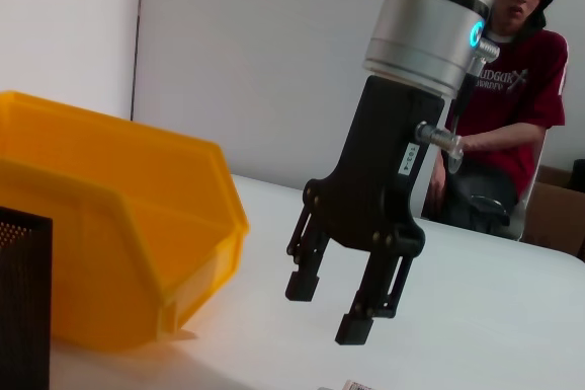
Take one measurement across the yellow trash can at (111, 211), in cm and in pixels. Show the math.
Real size: about 17.0 cm
Opposite edges: (78, 343), (134, 122)
Size in pixels = sqrt((134 - 78)^2 + (343 - 122)^2) = 228 px
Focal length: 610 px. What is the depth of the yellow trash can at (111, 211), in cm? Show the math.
Depth = focal length * real size / size in pixels = 610 * 17.0 / 228 = 45.5 cm
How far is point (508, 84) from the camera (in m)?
2.032
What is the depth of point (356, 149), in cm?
33.0
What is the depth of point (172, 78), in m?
0.787
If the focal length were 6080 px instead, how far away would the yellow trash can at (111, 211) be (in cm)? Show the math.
Depth = focal length * real size / size in pixels = 6080 * 17.0 / 228 = 453.3 cm
